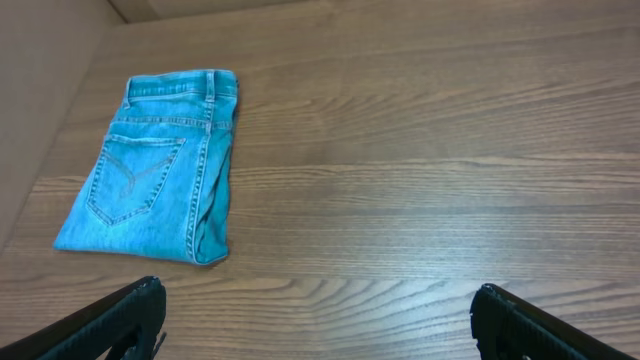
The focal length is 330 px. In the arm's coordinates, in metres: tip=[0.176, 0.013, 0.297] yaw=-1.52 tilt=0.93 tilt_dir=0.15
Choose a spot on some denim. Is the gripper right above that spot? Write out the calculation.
Denim: pixel (150, 209)
Going straight down, the gripper lands at: (355, 333)
Offset right in the picture ~ -0.273 m
Offset up in the picture ~ 0.150 m
Picture right, in the arm's axes = (cos(yaw), sin(yaw)) = (cos(-1.52), sin(-1.52)) = (0.051, -0.999)
Picture up, in the arm's axes = (-sin(yaw), cos(yaw)) = (0.999, 0.051)
Move = offset right * picture right + offset up * picture up = -0.273 * (0.051, -0.999) + 0.150 * (0.999, 0.051) = (0.136, 0.280) m
Goal = tip + move = (0.176, 0.013) + (0.136, 0.280) = (0.312, 0.293) m
Length of the move = sqrt(0.136**2 + 0.280**2) = 0.311 m
Lined up (within 0.02 m)? 0.311 >= 0.02, so no
